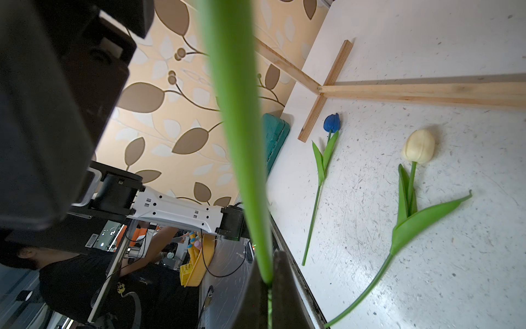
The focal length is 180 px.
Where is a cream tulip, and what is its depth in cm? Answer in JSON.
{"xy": [419, 146], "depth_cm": 24.0}
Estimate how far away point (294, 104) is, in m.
0.665
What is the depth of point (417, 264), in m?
0.230
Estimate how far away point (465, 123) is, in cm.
23.1
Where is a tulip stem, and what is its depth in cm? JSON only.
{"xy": [311, 229], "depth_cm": 40.3}
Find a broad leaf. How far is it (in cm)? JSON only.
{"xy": [318, 156], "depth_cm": 42.9}
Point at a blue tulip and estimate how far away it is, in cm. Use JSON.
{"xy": [331, 125], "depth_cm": 41.2}
